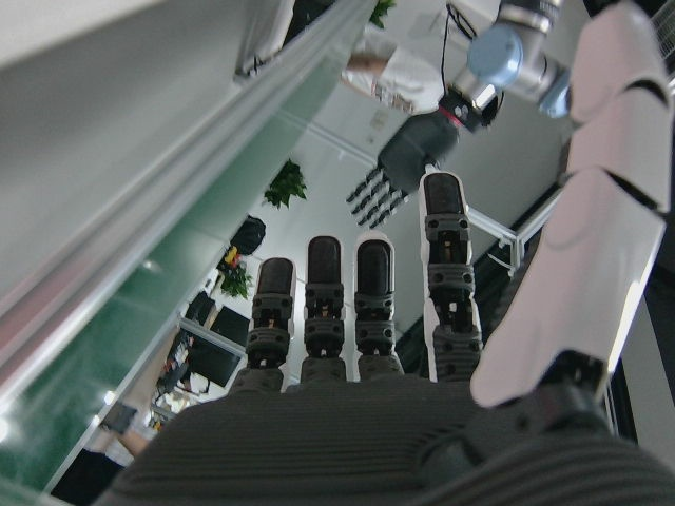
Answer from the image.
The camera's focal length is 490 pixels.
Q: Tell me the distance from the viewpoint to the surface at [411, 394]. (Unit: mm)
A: 92
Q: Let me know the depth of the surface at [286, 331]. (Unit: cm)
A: 18.9
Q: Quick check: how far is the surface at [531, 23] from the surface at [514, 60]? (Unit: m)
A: 0.051
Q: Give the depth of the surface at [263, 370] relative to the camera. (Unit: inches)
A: 6.8
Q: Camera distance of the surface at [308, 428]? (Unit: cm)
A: 8.2
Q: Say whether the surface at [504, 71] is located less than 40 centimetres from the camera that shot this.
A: no
